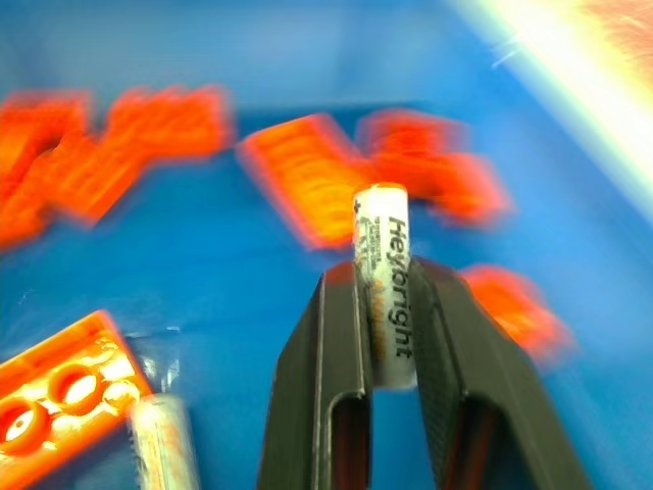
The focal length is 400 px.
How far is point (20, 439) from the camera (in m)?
0.10
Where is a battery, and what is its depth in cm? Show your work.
Location: (383, 283)
Opposite edges: (378, 184), (388, 389)
Size in the image = √((388 − 378)² + (389 − 184)²) = 205 px
Physical size ≈ 4.8 cm
Distance from the camera = focal length × physical size ÷ size in the image = 400 × 4.8 ÷ 205 = 9.4 cm
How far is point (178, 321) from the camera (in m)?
0.14
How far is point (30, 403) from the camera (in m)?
0.11
